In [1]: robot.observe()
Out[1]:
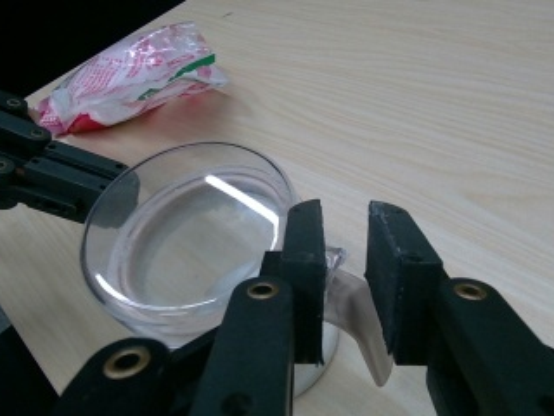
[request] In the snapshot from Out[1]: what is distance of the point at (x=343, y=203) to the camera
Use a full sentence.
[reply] Along the camera's viewing axis, the point at (x=343, y=203) is 0.256 meters out.
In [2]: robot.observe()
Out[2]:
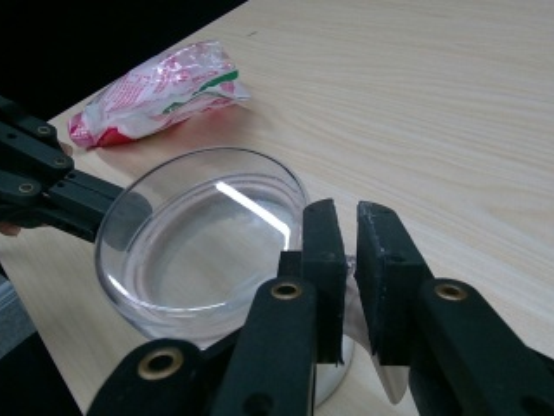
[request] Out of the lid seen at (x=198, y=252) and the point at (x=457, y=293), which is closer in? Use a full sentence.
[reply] Comparing the lid seen at (x=198, y=252) and the point at (x=457, y=293), the smaller distance from the camera belongs to the point at (x=457, y=293).
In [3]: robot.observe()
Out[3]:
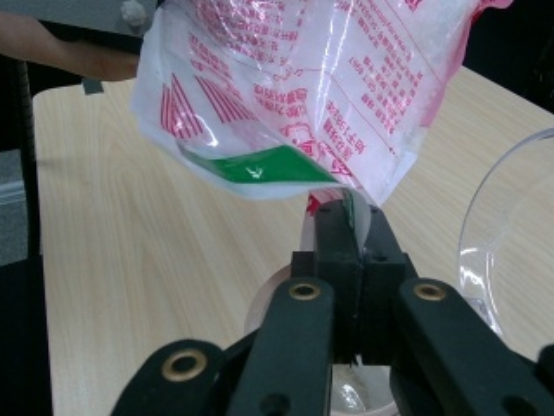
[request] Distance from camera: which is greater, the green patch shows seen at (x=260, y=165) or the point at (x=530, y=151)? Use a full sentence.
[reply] Out of the green patch shows seen at (x=260, y=165) and the point at (x=530, y=151), the one further from the camera is the point at (x=530, y=151).
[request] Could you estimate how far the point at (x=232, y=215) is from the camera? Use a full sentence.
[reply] Measured from the camera, the point at (x=232, y=215) is 0.327 meters away.
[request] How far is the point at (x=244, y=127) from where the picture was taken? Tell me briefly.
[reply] The depth at the point at (x=244, y=127) is 0.101 meters.
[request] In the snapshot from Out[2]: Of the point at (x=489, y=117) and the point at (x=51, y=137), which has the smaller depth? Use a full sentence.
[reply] In the depth comparison of the point at (x=489, y=117) and the point at (x=51, y=137), the closer one is the point at (x=51, y=137).
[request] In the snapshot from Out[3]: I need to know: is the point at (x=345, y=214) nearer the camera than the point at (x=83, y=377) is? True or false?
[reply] true
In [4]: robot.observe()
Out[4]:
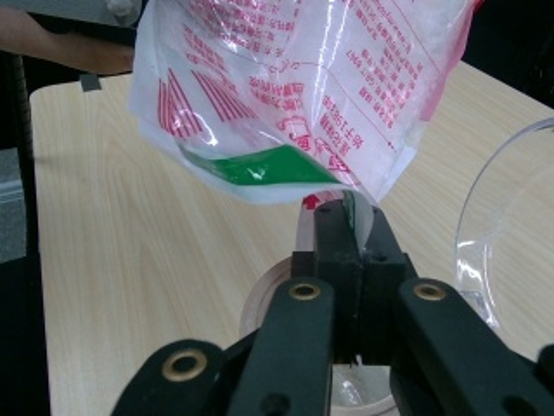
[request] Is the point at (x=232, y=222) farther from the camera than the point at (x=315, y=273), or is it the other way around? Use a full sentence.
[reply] Of the point at (x=232, y=222) and the point at (x=315, y=273), the one with the larger depth is the point at (x=232, y=222).
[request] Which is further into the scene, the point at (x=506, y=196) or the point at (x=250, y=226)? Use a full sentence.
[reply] In terms of distance to the camera, between the point at (x=506, y=196) and the point at (x=250, y=226) the larger belongs to the point at (x=250, y=226).
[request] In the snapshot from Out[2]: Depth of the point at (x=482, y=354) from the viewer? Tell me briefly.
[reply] The depth at the point at (x=482, y=354) is 0.052 meters.
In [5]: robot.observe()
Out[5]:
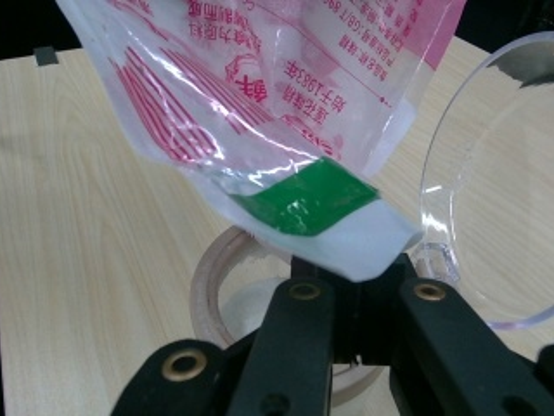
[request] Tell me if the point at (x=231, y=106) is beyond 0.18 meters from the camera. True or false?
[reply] false
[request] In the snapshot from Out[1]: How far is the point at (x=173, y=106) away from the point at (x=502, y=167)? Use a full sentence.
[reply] The 3D distance between the point at (x=173, y=106) and the point at (x=502, y=167) comes to 0.303 meters.
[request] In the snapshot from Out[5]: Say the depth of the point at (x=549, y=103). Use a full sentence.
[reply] As far as I can tell, the point at (x=549, y=103) is 0.111 meters from the camera.
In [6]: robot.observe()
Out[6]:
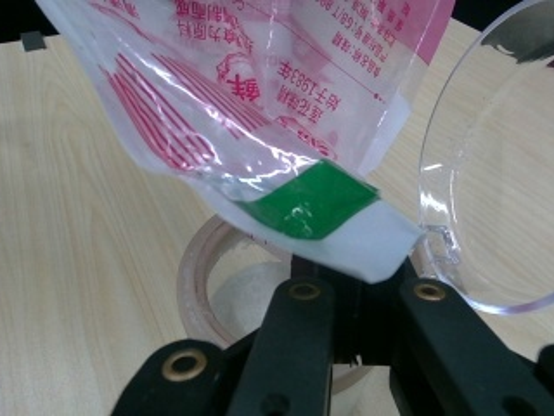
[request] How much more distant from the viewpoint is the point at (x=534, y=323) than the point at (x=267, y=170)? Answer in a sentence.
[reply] The depth of the point at (x=534, y=323) minus the depth of the point at (x=267, y=170) comes out to 0.124 meters.
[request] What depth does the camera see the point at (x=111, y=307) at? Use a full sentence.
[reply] In camera coordinates, the point at (x=111, y=307) has a depth of 0.227 meters.
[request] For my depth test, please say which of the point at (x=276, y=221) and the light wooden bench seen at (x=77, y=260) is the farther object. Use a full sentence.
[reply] Between the point at (x=276, y=221) and the light wooden bench seen at (x=77, y=260), the more distant from the lens is the light wooden bench seen at (x=77, y=260).
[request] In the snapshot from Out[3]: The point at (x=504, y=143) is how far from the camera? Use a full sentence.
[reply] The distance from the camera to the point at (x=504, y=143) is 0.417 meters.
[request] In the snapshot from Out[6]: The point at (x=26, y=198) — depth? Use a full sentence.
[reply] Seen from the camera, the point at (x=26, y=198) lies at a depth of 0.288 meters.
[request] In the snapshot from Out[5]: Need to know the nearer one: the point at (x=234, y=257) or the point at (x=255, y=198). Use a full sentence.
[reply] Comparing the point at (x=234, y=257) with the point at (x=255, y=198), the nearer to the camera is the point at (x=255, y=198).
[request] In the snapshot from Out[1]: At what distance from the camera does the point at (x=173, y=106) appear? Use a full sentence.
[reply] The camera is separated from the point at (x=173, y=106) by 0.387 meters.
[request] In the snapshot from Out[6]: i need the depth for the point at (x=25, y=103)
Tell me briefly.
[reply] The point at (x=25, y=103) sits 0.371 meters from the camera.
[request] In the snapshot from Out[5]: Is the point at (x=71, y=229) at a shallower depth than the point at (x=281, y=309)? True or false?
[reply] false
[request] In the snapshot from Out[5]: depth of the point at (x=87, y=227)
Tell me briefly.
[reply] The depth of the point at (x=87, y=227) is 0.283 meters.
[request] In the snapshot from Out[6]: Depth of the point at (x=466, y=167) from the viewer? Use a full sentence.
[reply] From where the picture was taken, the point at (x=466, y=167) is about 0.131 meters away.
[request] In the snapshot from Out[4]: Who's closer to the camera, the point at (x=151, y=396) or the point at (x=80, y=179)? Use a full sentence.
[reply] Between the point at (x=151, y=396) and the point at (x=80, y=179), the lens is nearest to the point at (x=151, y=396).
